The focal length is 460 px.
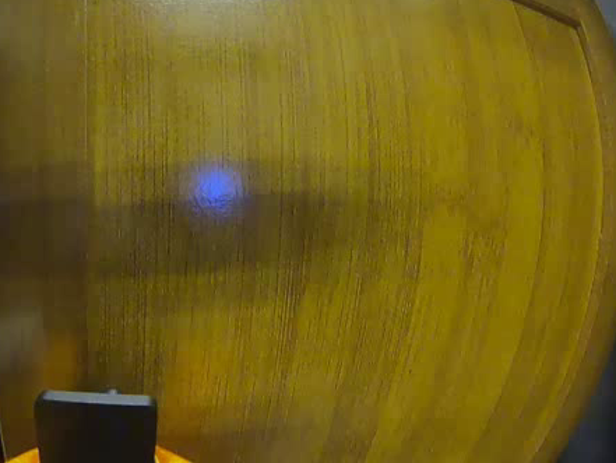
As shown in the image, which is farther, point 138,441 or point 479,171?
point 479,171

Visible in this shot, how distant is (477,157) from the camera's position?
5.85 inches

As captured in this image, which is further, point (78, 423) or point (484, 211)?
point (484, 211)

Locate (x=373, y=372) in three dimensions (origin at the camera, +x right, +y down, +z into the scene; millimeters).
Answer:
(26, 52, 146)

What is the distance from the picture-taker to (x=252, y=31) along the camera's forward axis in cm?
12.0

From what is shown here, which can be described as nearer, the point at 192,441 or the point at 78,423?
the point at 78,423

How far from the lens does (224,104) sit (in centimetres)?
12.0

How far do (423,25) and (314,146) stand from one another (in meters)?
0.07

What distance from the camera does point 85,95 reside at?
105 mm

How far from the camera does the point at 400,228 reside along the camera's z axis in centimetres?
14.1

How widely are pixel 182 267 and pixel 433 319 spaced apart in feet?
0.29

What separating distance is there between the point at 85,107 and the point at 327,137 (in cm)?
6.9

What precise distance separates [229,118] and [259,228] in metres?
0.04

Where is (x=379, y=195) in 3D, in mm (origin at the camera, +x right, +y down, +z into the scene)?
(23, -12, 137)

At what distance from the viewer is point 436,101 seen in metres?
0.14

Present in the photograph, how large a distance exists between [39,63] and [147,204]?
0.06 metres

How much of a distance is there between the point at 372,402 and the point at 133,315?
0.296 feet

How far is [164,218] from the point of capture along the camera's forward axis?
0.12 m

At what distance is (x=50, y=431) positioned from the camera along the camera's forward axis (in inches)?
3.40

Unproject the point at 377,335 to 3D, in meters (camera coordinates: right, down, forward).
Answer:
(0.025, 0.036, 0.144)

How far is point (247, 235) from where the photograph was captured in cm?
12.6
